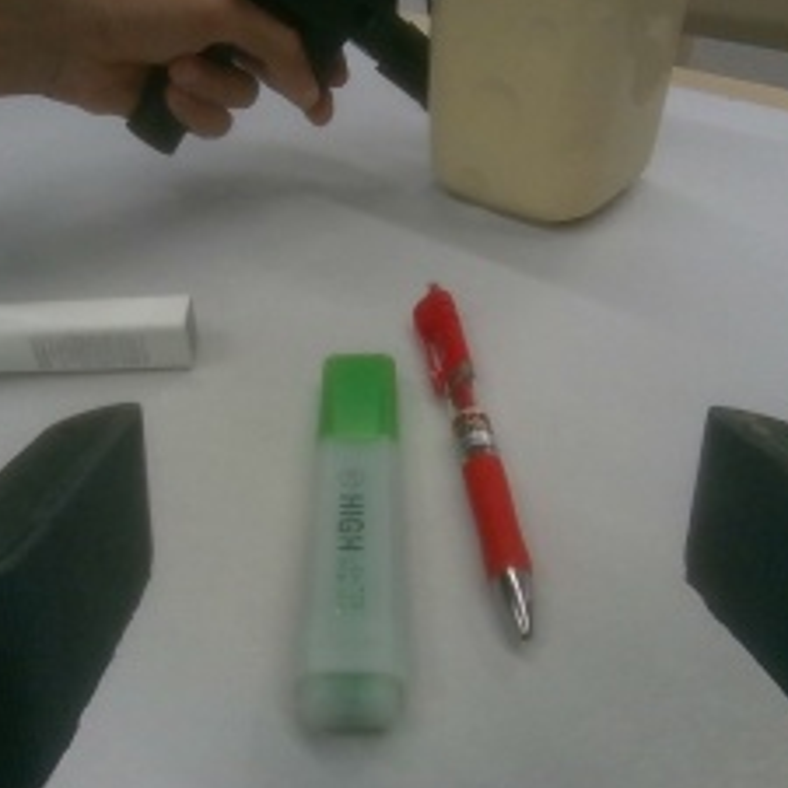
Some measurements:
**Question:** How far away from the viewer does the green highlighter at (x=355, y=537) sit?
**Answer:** about 7.5 in

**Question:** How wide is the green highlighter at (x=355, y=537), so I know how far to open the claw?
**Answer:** about 0.9 in

